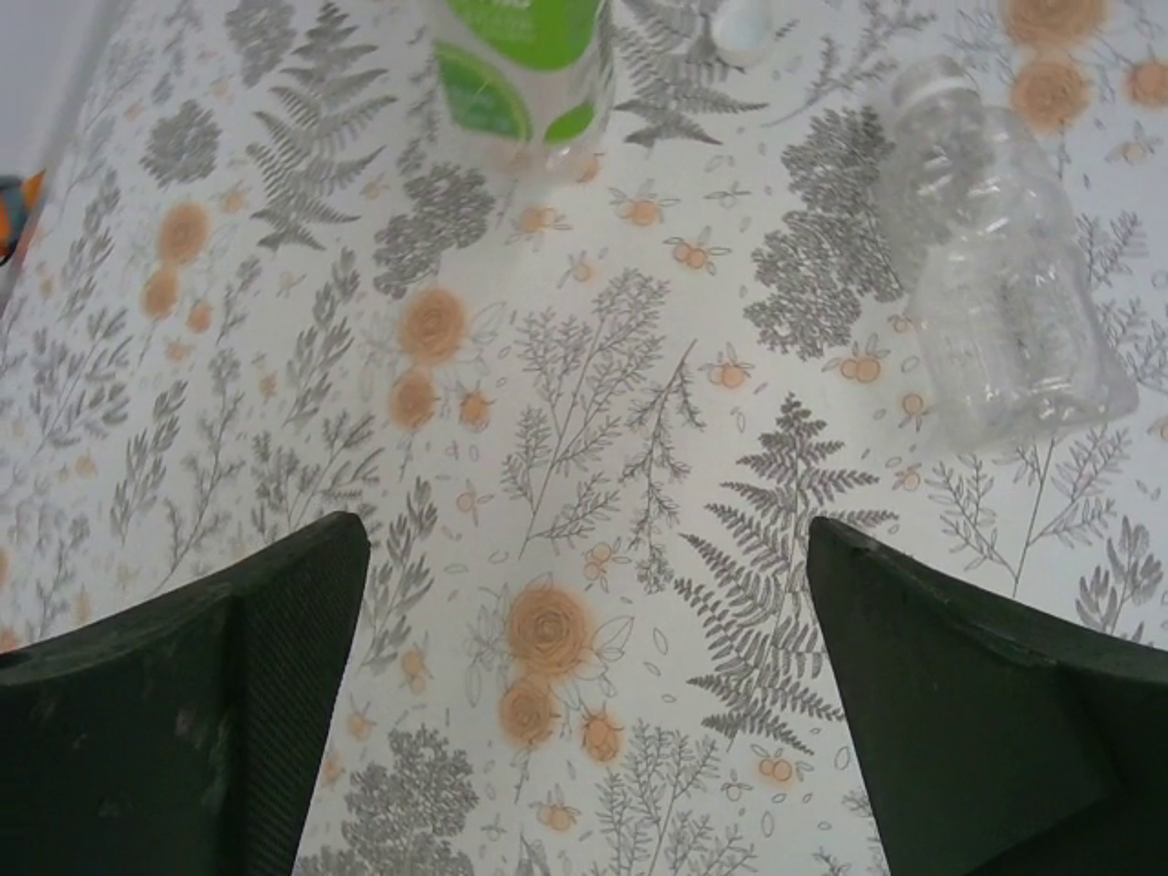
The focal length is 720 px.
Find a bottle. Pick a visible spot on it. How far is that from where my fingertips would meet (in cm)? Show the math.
Where the fingertips would meet: at (583, 529), depth ≈ 14.9 cm
Bottle: at (975, 210), depth ≈ 30.0 cm
Forward = object depth - fingertip depth = 30.0 - 14.9 = 15.1 cm
Right of the fingertips ≈ 16.7 cm
Down from the fingertips ≈ -11.6 cm
Total distance = √(forward² + right² + down²) = √(15.1² + 16.7² + (-11.6)²) = 25.3 cm
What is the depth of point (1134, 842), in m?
0.061
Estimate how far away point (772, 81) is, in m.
0.346
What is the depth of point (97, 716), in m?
0.071
